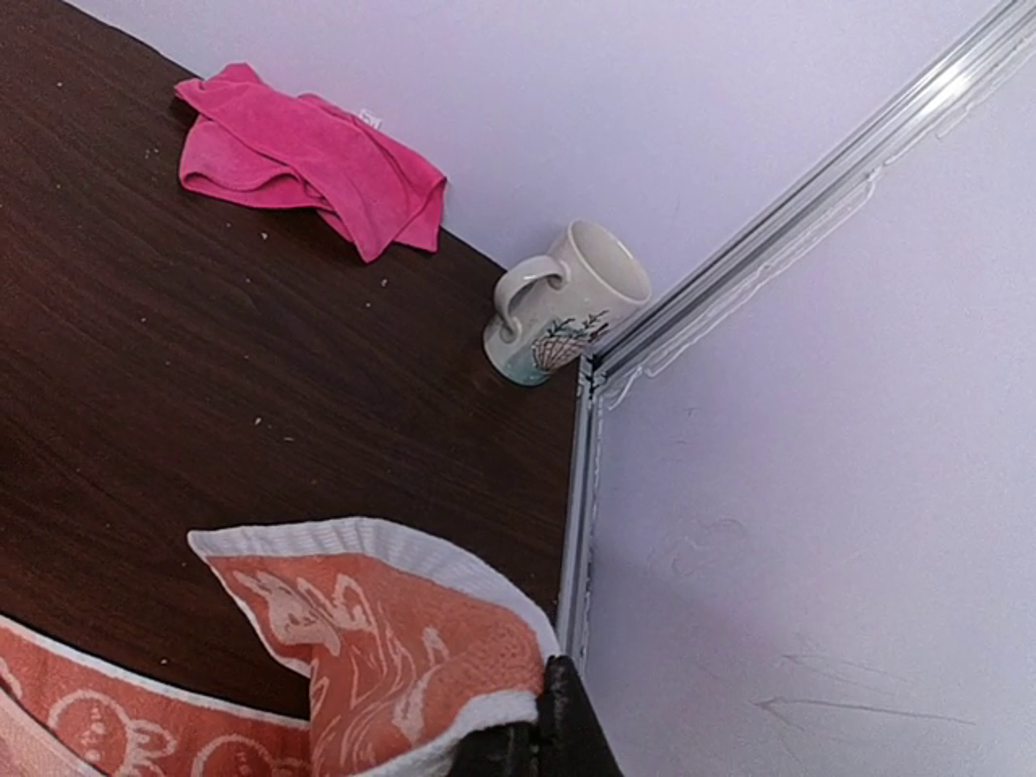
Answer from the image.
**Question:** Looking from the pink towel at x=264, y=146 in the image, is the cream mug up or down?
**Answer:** down

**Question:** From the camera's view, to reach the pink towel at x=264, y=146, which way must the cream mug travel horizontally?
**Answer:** left

